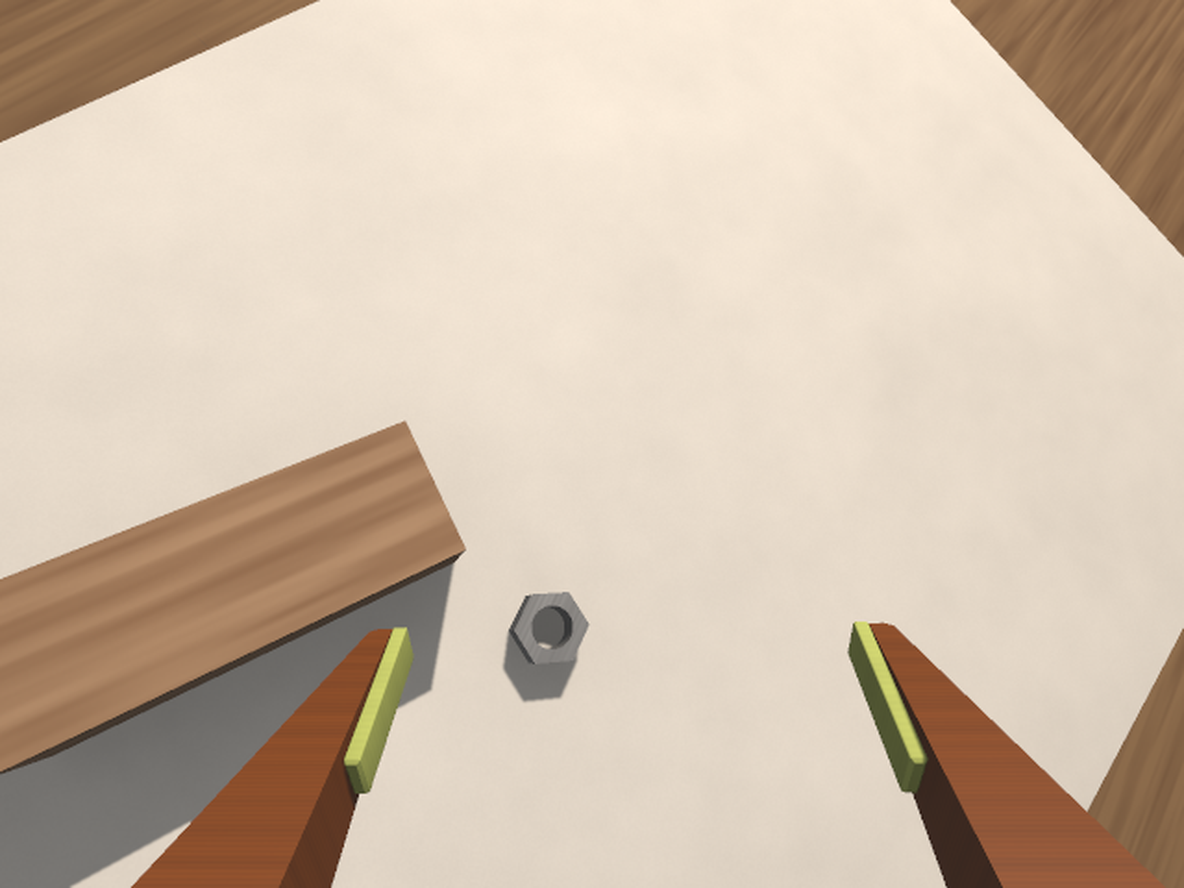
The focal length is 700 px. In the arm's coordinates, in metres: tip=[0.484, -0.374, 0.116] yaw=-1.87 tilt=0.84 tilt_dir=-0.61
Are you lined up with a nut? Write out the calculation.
Nut: at (570, 628)
Spot straight below the gripper: (526, 638)
Offset right in the picture ≈ 0.013 m
Offset up in the picture ≈ 0.003 m
Picture right, in the arm's axes = (cos(yaw), sin(yaw)) = (cos(-1.87), sin(-1.87)) = (-0.295, -0.956)
Picture up, in the arm's axes = (-sin(yaw), cos(yaw)) = (0.956, -0.295)
Move = offset right × picture right + offset up × picture up = 0.013 × (-0.295, -0.956) + 0.003 × (0.956, -0.295) = (-0.001, -0.013) m
New position = tip + move = (0.484, -0.374) + (-0.001, -0.013) = (0.483, -0.387) m
Distance to move = √((-0.001)² + (-0.013)²) = 0.013 m
Lined up (within 0.02 m)? 0.013 < 0.02, so yes
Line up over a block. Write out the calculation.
Block: at (211, 589)
Spot straight below the gripper: (526, 638)
Offset right in the picture ≈ -0.078 m
Offset up in the picture ≈ 0.012 m
Picture right, in the arm's axes = (cos(yaw), sin(yaw)) = (cos(-1.87), sin(-1.87)) = (-0.295, -0.956)
Picture up, in the arm's axes = (-sin(yaw), cos(yaw)) = (0.956, -0.295)
Move = offset right × picture right + offset up × picture up = -0.078 × (-0.295, -0.956) + 0.012 × (0.956, -0.295) = (0.034, 0.071) m
New position = tip + move = (0.484, -0.374) + (0.034, 0.071) = (0.518, -0.303) m
Distance to move = √(0.034² + 0.071²) = 0.079 m
Lined up already (within 0.02 m)? 0.079 ≥ 0.02, so no
